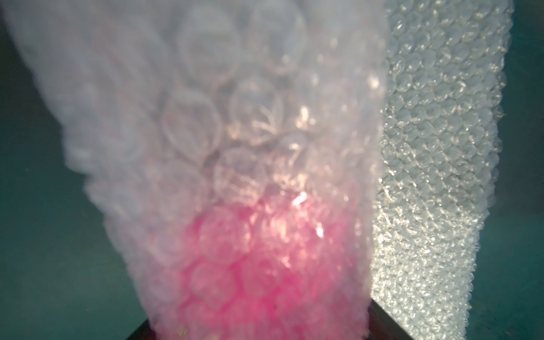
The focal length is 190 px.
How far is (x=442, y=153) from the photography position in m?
0.119

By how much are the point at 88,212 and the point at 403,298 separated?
0.230 meters

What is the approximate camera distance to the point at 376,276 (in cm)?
14.3

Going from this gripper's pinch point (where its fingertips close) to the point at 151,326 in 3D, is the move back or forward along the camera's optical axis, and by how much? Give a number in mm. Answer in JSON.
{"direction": "back", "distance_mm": 27}

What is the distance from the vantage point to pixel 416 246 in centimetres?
13.9

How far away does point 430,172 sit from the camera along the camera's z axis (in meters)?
0.123

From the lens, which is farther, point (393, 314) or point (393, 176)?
point (393, 314)

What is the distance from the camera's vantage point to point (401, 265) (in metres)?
0.143

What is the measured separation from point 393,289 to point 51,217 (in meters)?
0.237

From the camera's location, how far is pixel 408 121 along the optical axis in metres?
0.112

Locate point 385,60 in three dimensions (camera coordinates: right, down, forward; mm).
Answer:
(63, -59, 104)

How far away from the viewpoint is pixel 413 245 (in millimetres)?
138

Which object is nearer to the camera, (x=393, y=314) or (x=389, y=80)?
(x=389, y=80)

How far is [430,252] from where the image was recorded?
0.462 feet

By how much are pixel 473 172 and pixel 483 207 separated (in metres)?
0.030

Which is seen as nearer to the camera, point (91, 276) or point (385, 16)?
point (385, 16)

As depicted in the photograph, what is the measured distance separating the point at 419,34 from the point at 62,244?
0.771 feet

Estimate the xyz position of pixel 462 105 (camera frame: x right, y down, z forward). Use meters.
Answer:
(0.114, -0.038, 0.112)

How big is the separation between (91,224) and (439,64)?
220mm

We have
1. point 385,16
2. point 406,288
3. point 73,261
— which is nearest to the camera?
point 385,16

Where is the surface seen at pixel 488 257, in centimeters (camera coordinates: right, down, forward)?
(17.1, 6.0, 14.7)

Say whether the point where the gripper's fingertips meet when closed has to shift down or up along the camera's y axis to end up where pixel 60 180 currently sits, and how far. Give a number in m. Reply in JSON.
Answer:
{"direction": "up", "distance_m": 0.048}

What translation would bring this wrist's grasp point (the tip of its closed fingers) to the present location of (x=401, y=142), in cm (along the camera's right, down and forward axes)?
(8.0, -6.9, 2.0)

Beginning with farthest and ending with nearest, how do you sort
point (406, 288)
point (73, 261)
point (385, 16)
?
1. point (406, 288)
2. point (73, 261)
3. point (385, 16)

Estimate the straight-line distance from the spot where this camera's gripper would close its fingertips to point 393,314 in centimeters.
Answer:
13.1

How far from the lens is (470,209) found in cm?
13.3

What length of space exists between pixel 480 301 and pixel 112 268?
11.31 inches
